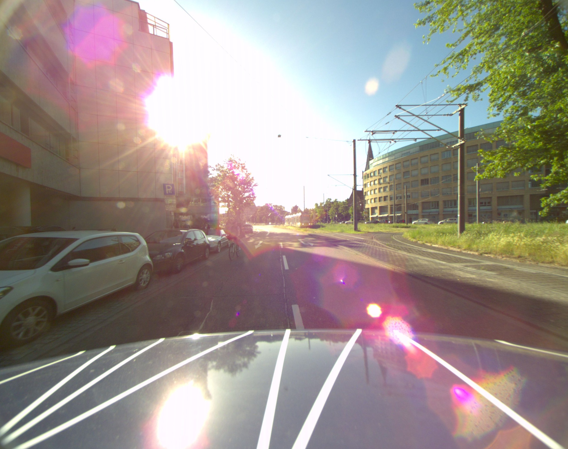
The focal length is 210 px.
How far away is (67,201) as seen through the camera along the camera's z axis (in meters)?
14.7

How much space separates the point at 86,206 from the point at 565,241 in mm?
24466

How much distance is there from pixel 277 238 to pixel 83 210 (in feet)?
49.5

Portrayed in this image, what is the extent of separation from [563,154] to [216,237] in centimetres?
1545

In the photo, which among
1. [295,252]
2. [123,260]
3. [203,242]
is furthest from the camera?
[295,252]

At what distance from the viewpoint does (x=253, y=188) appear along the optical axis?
38339mm

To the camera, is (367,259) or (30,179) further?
(30,179)

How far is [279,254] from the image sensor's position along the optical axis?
1103cm

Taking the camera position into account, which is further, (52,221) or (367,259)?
(52,221)

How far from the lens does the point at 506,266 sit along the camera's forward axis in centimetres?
645

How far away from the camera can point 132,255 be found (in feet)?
16.6

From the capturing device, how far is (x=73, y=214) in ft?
48.4

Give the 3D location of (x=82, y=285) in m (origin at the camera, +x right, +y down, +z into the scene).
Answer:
(-3.49, 1.06, 3.73)

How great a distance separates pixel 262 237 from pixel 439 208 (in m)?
61.5

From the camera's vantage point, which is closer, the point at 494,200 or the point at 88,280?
the point at 88,280

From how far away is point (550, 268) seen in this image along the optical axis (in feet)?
19.2

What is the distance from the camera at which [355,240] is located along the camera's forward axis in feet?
52.8

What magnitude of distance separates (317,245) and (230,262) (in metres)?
6.75

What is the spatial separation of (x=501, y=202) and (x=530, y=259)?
6608cm

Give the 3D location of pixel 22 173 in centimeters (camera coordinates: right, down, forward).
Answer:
(-1137, -220, 941)

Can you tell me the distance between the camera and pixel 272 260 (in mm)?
9539

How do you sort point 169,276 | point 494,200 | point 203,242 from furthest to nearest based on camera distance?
1. point 494,200
2. point 203,242
3. point 169,276

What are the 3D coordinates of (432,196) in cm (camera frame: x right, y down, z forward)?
(4460, -848, 6168)
